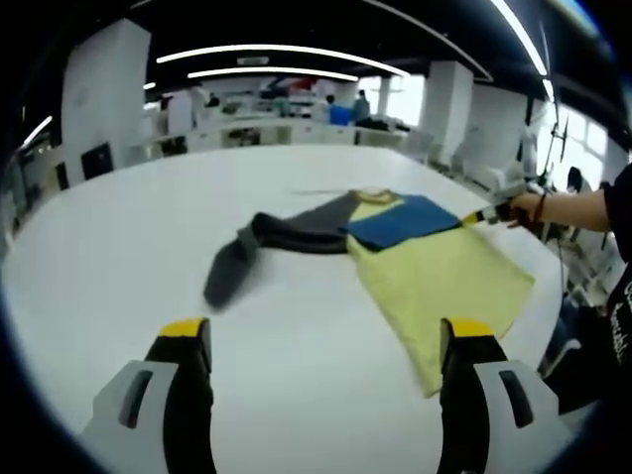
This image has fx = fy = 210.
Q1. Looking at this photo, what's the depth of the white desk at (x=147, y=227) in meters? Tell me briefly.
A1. Roughly 0.335 m from the viewpoint.

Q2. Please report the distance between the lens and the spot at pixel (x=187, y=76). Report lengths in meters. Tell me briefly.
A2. Estimated at 3.770 m.

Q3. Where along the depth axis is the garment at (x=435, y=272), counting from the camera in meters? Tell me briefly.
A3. Close to 0.289 m.

